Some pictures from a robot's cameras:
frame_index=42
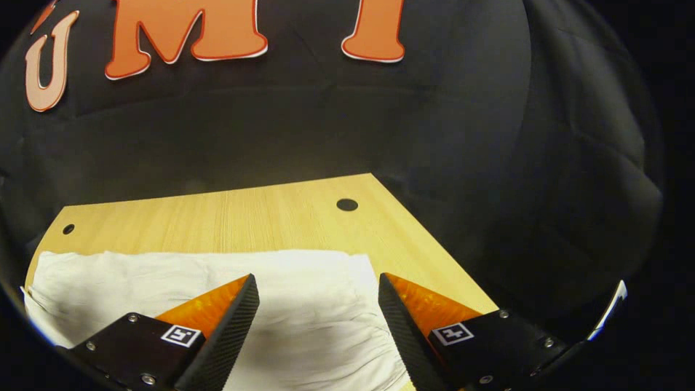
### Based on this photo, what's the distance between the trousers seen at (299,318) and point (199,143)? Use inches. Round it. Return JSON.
{"estimate_in": 18}

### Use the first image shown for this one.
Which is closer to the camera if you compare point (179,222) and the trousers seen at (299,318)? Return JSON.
{"estimate": "trousers seen at (299,318)"}

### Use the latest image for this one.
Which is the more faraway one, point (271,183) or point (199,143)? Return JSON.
{"estimate": "point (271,183)"}

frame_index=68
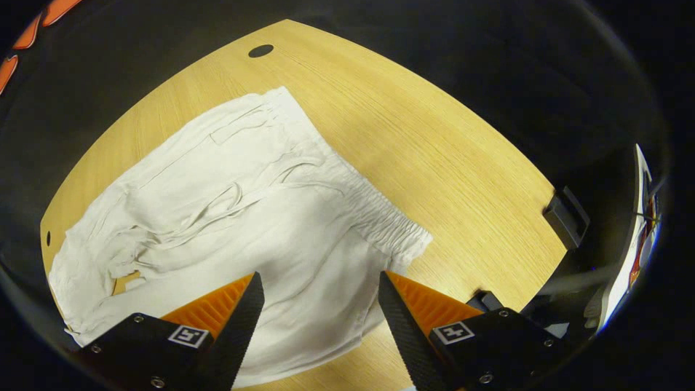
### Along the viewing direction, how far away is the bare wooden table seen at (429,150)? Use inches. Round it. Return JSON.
{"estimate_in": 10}

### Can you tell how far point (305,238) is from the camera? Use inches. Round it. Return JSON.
{"estimate_in": 8}

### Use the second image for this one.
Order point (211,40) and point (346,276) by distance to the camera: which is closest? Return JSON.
{"estimate": "point (346,276)"}

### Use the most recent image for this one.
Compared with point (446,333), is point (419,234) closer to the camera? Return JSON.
{"estimate": false}

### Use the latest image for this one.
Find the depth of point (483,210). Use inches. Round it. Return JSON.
{"estimate_in": 9}

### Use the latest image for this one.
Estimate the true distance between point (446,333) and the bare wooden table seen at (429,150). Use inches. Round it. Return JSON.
{"estimate_in": 9}

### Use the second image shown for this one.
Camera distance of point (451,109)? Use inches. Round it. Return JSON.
{"estimate_in": 11}

